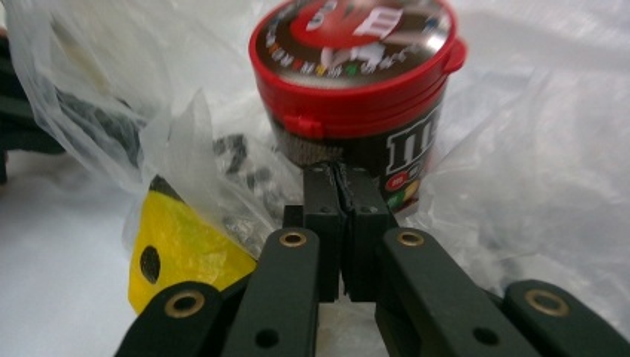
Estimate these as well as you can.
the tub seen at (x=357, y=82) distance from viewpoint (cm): 8.6
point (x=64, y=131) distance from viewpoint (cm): 15.0
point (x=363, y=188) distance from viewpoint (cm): 8.5
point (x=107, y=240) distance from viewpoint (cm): 16.0
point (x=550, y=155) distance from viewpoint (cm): 14.1
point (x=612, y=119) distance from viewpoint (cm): 14.7
